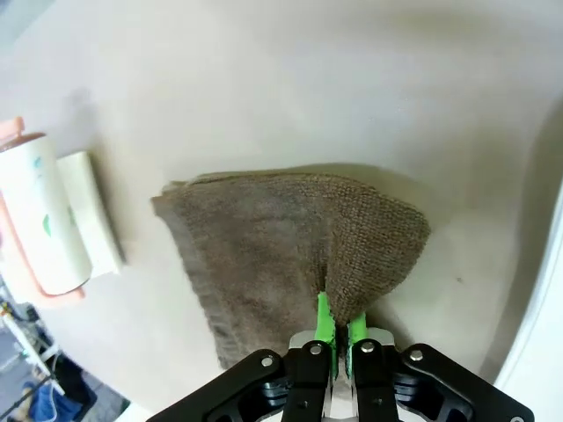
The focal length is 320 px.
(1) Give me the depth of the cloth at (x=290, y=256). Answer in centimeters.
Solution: 15.9
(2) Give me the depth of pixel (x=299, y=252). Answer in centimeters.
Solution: 15.5
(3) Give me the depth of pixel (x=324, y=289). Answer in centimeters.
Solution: 15.3
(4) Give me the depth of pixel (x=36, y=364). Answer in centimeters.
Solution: 157.0
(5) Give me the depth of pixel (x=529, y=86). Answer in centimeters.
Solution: 9.1
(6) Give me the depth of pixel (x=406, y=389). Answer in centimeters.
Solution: 8.8
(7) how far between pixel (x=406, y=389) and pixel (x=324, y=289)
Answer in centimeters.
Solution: 7.1
